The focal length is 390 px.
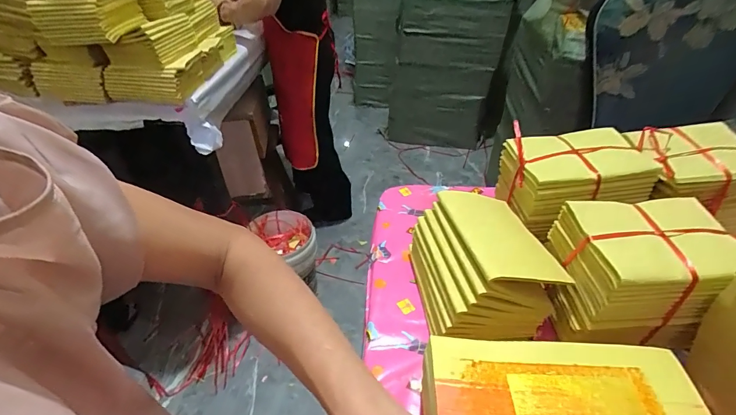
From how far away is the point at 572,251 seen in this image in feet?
1.432

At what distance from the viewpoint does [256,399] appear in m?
1.167

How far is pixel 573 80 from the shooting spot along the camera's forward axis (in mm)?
1115

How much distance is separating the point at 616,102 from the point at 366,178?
1.241 metres

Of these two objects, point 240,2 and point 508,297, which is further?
point 240,2

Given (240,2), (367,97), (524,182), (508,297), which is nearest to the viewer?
(508,297)

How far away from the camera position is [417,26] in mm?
1854

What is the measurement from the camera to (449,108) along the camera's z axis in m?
2.034

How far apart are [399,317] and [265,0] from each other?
3.280ft

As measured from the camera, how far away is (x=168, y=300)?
4.548 ft

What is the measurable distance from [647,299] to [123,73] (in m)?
0.977

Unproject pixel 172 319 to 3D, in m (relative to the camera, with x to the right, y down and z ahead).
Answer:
(-0.679, 0.390, 1.358)

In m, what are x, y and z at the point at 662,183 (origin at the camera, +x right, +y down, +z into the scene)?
(0.379, -0.030, 0.502)

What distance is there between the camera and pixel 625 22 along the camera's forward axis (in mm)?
917

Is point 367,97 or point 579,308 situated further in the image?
point 367,97

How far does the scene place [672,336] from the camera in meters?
0.429

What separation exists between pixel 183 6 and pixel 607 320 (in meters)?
1.026

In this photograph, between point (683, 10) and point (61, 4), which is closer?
point (61, 4)

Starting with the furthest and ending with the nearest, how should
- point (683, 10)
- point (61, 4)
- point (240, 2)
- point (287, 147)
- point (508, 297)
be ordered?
point (287, 147), point (240, 2), point (683, 10), point (61, 4), point (508, 297)

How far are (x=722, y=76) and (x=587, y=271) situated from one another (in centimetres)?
99.4

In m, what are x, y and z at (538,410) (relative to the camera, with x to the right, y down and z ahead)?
(0.139, 0.165, 0.318)

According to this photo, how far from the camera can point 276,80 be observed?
1474 mm

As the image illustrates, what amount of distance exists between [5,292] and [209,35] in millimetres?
952
